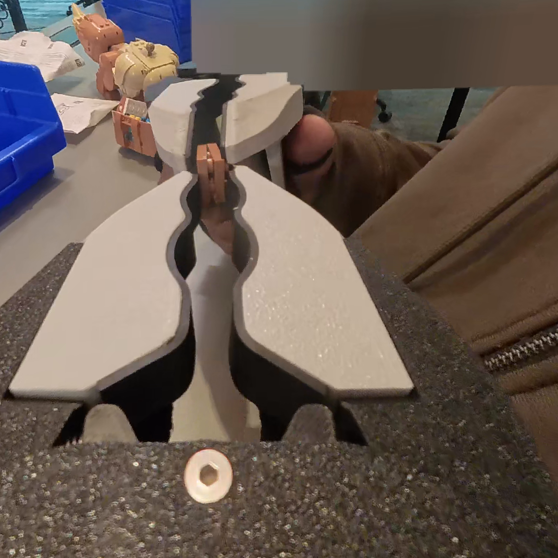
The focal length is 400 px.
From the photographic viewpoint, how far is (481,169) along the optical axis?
19.1cm

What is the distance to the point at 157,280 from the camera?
8.2 cm

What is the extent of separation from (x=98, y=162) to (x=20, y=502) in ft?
1.294

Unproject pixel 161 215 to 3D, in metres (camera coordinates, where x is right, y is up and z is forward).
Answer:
(-0.031, 0.017, 0.099)

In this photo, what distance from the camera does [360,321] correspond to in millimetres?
81

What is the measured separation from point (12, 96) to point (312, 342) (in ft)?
1.313

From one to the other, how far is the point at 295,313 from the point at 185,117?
0.090 m

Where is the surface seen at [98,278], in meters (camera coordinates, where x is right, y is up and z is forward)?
(-0.038, 0.001, 0.080)

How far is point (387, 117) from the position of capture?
83.64 inches

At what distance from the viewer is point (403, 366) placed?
0.247 feet

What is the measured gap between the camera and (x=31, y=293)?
0.076m

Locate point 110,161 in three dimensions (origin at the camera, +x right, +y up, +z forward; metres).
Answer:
(-0.176, 0.123, 0.380)

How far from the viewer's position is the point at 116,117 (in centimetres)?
36.1

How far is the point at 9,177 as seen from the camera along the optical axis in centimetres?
29.7

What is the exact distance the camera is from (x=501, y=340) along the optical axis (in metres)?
0.159

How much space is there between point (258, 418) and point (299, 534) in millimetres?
183
